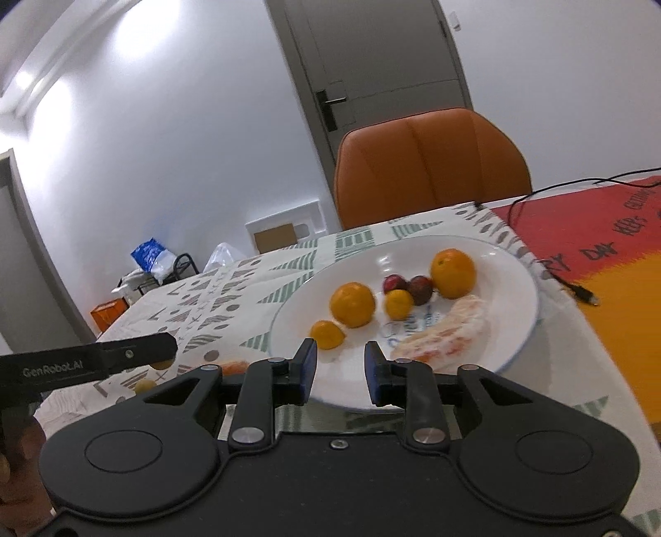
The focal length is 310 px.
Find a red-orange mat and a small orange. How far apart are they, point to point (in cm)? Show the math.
Red-orange mat: pixel (599, 248), depth ≈ 25.2 cm
Small orange: pixel (399, 304), depth ≈ 24.9 cm
Difference in the image plane ≈ 24.7 cm
Depth difference = 25.2 - 24.9 = 0.3 cm
Straight-line distance = √(difference in the image plane² + depth difference²) = √(24.7² + 0.3²) = 24.7 cm
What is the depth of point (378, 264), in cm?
30.6
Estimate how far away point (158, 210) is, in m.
1.738
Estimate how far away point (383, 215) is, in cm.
67.2
